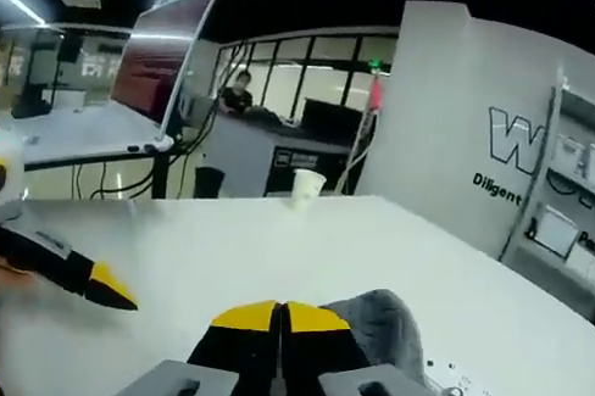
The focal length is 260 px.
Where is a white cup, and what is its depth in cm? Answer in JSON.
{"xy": [309, 182], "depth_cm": 56.7}
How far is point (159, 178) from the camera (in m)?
0.52
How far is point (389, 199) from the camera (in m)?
2.39
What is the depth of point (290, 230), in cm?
48.4
